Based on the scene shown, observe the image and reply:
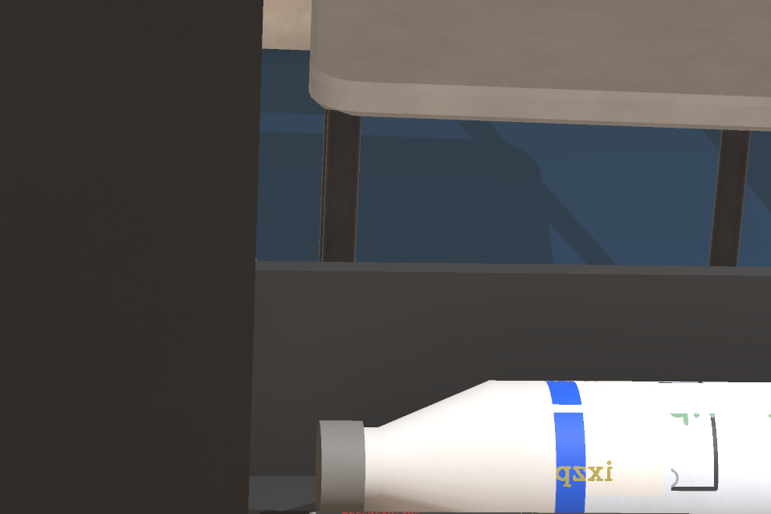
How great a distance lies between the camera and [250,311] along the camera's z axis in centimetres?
49.2

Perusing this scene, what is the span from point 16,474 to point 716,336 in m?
0.493

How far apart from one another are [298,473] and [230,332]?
1.590 ft

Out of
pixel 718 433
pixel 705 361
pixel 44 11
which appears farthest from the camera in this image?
pixel 705 361

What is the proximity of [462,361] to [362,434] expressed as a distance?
0.061 m

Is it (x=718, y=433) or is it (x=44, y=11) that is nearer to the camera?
(x=44, y=11)

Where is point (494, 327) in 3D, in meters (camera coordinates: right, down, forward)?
(0.034, 0.022, 0.957)

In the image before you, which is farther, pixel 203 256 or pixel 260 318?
pixel 260 318

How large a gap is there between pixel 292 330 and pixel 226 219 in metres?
0.469

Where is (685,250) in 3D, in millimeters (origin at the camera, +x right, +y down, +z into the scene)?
(327, -7, 3331)

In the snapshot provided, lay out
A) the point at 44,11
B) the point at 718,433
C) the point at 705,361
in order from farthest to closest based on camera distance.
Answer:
the point at 705,361
the point at 718,433
the point at 44,11

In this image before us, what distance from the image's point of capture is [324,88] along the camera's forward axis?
2486 mm

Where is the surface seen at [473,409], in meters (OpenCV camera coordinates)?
(0.026, 0.045, 0.909)

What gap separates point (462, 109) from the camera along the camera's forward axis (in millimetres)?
2482

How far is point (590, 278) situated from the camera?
0.952m

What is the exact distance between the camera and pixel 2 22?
46.7cm

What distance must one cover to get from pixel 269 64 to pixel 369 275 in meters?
2.859

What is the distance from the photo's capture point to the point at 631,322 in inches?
37.79

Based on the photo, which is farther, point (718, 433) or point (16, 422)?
point (718, 433)

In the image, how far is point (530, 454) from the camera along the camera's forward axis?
899mm

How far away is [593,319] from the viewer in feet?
3.144

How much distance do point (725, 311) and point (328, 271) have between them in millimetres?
126

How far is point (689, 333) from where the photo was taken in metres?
0.963
